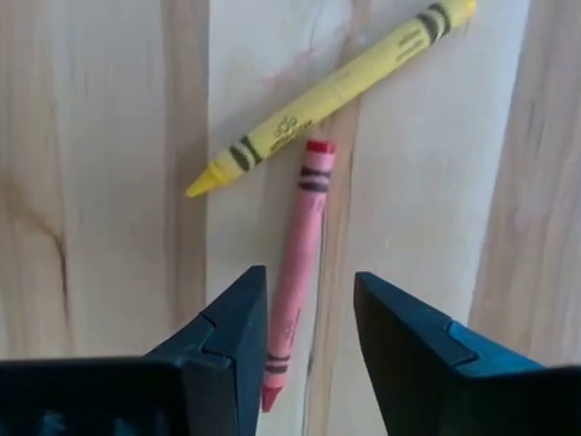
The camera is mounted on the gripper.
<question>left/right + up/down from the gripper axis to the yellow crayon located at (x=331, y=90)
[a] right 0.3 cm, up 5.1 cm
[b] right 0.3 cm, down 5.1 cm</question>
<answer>a</answer>
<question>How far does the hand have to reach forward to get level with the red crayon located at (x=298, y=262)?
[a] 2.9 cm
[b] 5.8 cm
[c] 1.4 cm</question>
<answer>c</answer>
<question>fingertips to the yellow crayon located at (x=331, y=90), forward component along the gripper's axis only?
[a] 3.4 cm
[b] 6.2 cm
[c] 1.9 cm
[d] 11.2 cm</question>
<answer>c</answer>
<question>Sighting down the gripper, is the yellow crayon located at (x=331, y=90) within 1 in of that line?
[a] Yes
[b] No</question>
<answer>b</answer>
